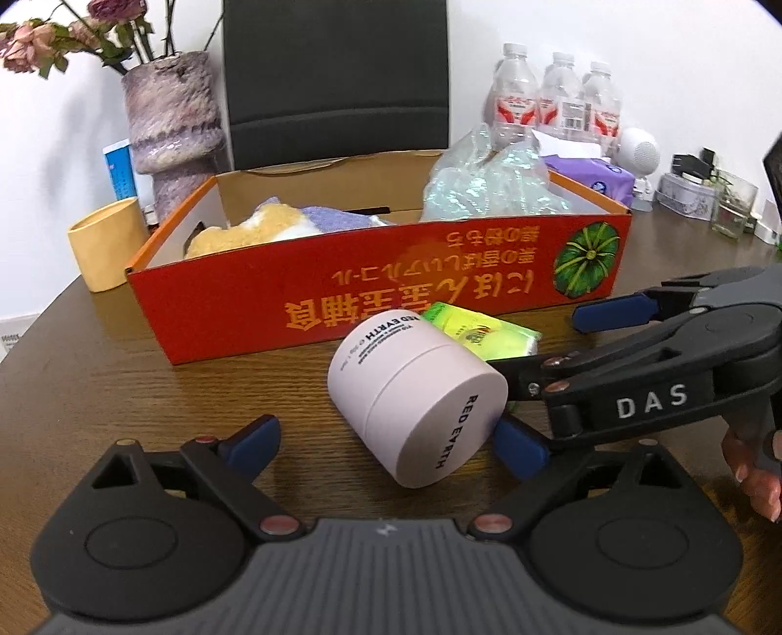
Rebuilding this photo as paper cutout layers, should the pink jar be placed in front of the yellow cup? yes
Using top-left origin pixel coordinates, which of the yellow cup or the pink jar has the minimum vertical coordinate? the yellow cup
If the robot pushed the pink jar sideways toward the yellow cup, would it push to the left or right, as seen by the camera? left
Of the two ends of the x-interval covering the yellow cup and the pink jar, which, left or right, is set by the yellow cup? left
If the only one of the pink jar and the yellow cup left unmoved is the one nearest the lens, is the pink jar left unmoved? yes
